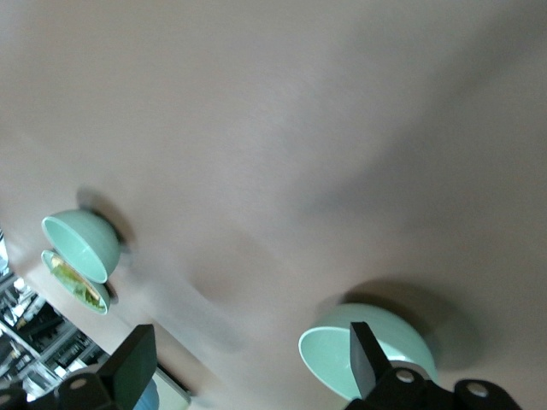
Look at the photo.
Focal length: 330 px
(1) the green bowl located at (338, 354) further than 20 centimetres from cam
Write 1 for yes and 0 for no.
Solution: 1
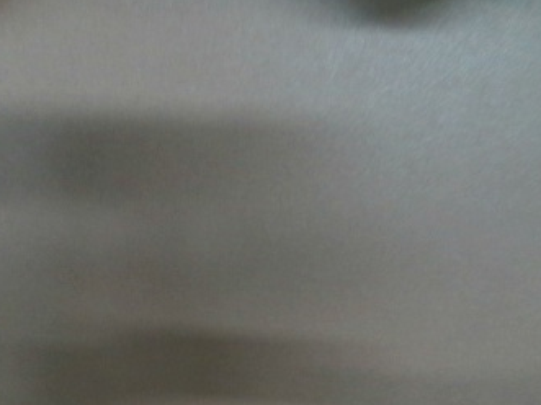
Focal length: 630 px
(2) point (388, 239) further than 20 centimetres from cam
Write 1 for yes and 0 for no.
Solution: 1
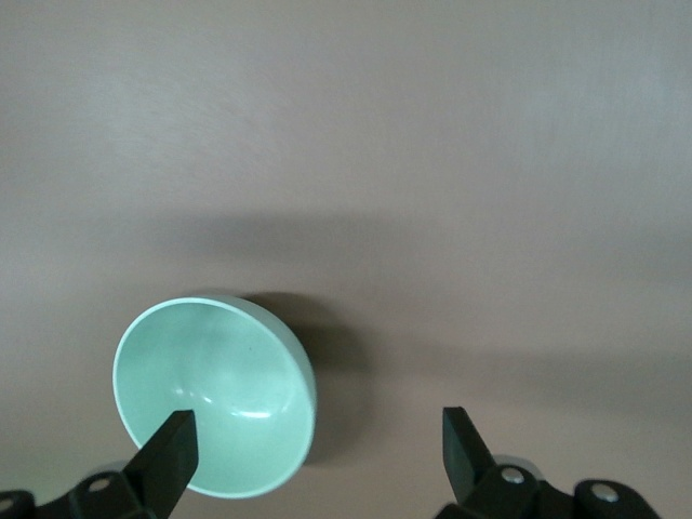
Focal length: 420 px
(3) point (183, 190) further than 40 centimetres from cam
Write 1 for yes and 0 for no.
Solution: 0
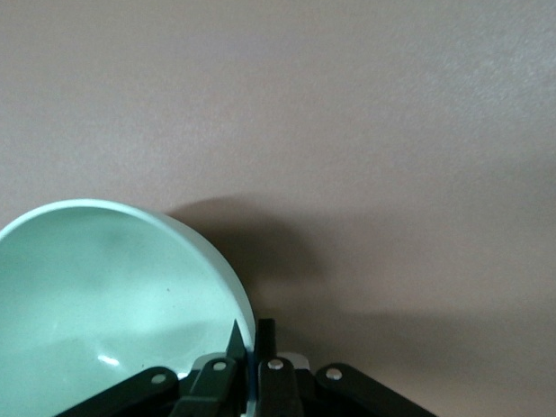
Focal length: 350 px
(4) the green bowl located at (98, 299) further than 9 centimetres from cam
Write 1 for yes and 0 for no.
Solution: 1
